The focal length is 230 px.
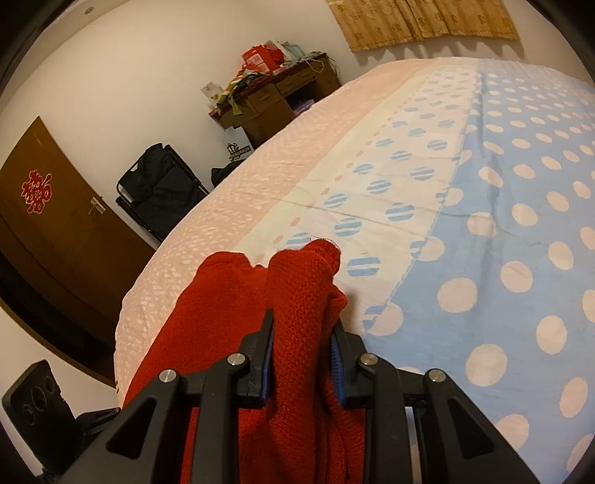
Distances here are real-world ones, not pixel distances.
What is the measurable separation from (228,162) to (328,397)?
86.69 inches

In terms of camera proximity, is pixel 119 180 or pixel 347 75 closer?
pixel 119 180

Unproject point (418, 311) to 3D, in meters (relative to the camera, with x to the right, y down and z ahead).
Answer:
(0.084, 0.038, 0.143)

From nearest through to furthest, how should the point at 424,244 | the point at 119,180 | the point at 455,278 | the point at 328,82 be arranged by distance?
the point at 455,278, the point at 424,244, the point at 119,180, the point at 328,82

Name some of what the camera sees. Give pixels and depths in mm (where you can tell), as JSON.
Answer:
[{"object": "red garment", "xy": [298, 298], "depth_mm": 93}, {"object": "black bag", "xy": [160, 186], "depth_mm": 1455}, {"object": "brown door", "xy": [48, 231]}]

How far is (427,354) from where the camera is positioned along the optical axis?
0.396 feet

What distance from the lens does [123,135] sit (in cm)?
123.7

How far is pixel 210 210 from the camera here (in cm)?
44.1

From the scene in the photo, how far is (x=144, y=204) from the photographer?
4.687 feet

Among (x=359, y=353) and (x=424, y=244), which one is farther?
(x=424, y=244)

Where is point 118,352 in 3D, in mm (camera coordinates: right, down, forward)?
(-339, 179, 301)

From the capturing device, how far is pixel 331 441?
0.07m

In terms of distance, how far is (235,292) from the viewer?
0.565ft

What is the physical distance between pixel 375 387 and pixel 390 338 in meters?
0.09

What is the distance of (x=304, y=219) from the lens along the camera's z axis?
27.5 centimetres

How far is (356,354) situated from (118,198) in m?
1.99

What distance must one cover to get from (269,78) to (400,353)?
193.3cm

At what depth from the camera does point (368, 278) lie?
0.18 meters
